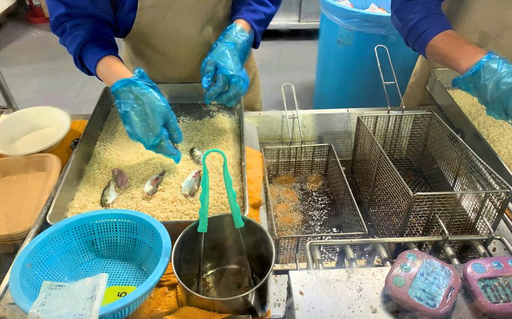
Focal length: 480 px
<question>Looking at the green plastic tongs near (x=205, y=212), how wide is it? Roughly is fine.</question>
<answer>6 centimetres.</answer>
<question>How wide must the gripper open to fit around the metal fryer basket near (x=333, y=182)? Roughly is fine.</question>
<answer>20 centimetres.</answer>
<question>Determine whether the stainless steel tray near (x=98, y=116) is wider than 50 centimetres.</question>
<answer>No.</answer>
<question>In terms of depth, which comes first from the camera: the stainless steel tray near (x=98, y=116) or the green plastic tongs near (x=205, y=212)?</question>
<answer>The green plastic tongs.</answer>
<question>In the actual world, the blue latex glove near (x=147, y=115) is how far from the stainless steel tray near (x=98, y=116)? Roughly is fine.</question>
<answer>29 centimetres.</answer>
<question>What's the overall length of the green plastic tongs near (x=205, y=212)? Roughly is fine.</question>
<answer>24 centimetres.</answer>
